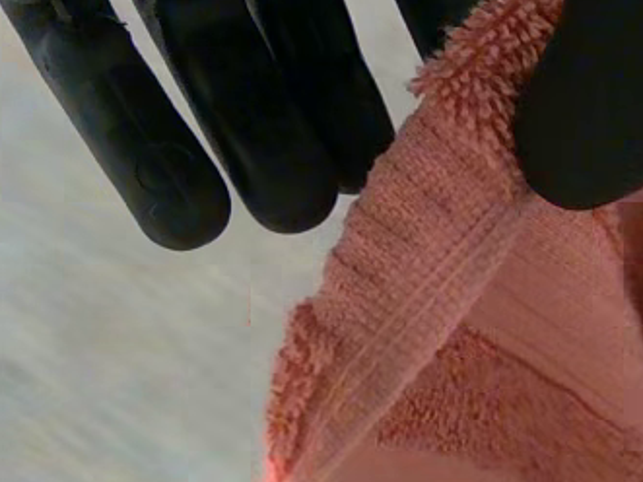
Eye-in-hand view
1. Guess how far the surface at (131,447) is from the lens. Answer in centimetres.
50.7
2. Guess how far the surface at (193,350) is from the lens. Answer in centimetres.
51.0
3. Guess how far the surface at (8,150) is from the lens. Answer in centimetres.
49.3
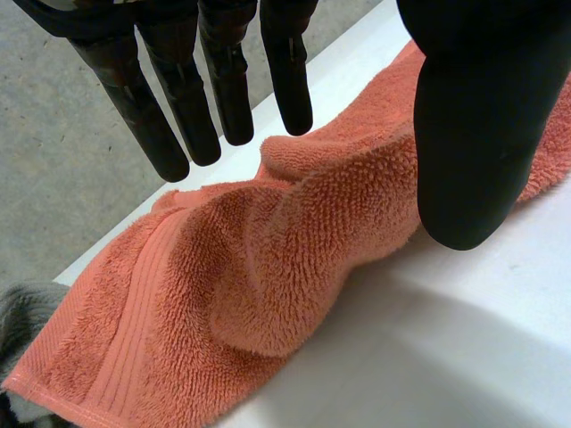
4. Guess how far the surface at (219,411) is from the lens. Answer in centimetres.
15.5
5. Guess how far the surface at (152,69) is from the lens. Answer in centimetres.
57.1
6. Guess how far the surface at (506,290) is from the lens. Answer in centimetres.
13.0
